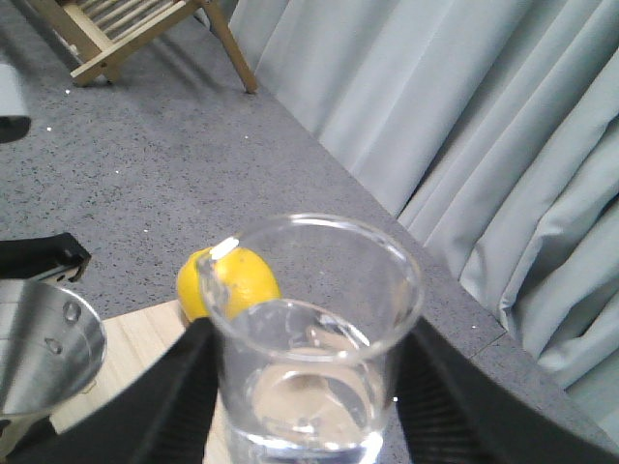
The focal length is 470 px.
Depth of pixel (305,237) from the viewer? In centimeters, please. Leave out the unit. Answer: 11.7
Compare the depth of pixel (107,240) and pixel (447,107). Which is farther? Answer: pixel (447,107)
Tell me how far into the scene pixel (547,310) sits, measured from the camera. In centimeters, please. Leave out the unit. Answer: 53.1
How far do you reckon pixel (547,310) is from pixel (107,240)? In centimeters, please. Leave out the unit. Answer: 46.2
